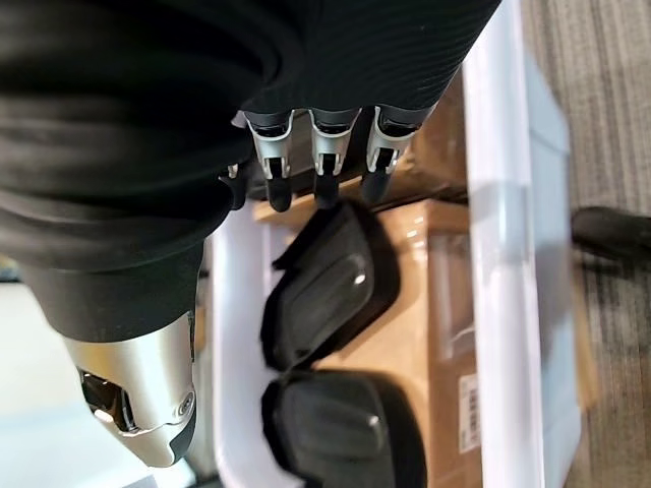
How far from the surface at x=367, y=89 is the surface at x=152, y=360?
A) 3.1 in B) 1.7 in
A)
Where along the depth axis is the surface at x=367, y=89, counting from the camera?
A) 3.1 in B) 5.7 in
A)
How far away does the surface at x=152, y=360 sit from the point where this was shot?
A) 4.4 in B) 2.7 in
B)
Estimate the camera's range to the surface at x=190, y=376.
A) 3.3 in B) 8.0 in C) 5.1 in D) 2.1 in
A)
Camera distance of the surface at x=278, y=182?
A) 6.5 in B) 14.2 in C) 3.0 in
A)
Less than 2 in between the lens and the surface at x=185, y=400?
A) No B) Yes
A)
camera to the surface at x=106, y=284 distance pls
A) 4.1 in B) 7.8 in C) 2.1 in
C)
